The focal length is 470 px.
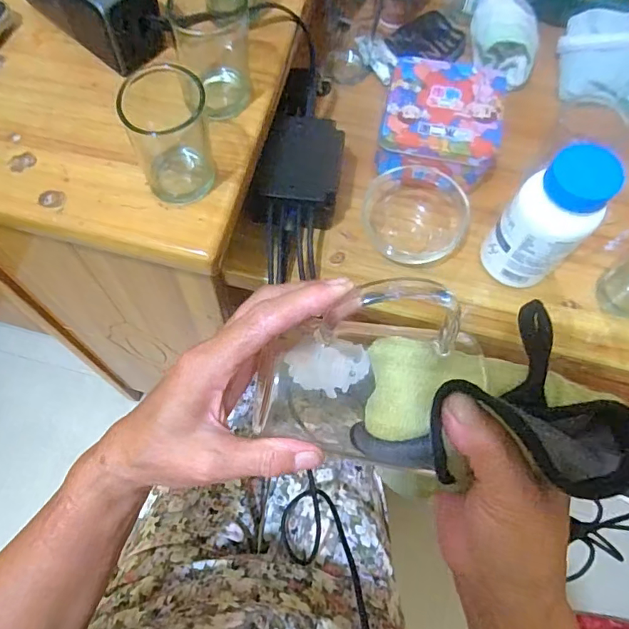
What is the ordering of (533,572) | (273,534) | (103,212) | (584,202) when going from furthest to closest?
(273,534) > (584,202) > (103,212) > (533,572)

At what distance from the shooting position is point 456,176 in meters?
0.463

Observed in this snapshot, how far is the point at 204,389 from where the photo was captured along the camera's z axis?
0.237 m

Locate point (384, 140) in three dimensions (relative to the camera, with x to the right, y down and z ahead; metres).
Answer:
(0.055, -0.147, 0.450)

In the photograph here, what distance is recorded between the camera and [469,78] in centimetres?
48.1

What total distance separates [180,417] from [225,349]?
45 mm

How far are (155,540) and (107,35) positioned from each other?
17.94 inches

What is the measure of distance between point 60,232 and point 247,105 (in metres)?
0.170

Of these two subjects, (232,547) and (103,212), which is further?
(232,547)

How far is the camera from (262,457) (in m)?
0.239

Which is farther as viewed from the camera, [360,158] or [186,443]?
[360,158]

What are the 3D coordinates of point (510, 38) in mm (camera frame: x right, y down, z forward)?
(175, -248, 508)

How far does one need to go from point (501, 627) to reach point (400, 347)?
0.159 metres

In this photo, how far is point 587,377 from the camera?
1.475 ft

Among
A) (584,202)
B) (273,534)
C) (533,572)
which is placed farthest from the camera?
(273,534)

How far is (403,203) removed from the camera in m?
0.466

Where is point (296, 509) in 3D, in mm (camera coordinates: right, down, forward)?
(-23, 227, 522)

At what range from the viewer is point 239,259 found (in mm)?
449

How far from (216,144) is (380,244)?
172 millimetres

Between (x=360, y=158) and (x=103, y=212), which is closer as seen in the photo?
(x=103, y=212)

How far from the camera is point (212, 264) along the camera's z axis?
1.111ft

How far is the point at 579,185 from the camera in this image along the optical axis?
0.367 metres
